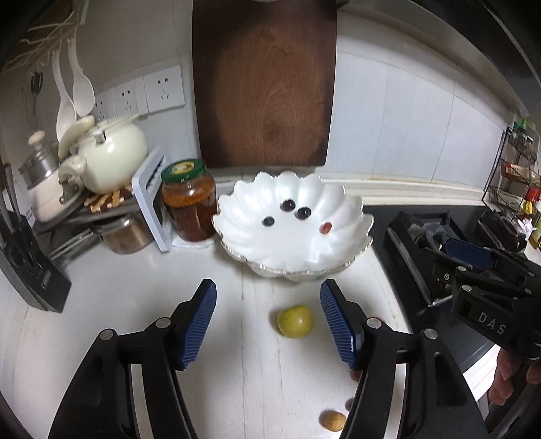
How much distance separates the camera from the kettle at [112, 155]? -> 26.2 cm.
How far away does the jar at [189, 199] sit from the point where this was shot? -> 32.4 cm.
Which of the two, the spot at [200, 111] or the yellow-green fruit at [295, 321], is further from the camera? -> The spot at [200, 111].
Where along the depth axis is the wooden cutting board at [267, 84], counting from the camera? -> 31.6 cm.
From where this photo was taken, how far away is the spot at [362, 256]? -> 36.6 cm.
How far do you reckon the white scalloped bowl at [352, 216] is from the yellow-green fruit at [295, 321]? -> 24.7 cm.
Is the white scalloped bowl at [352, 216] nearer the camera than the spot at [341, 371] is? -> No.
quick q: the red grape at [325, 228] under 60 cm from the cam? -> Yes.
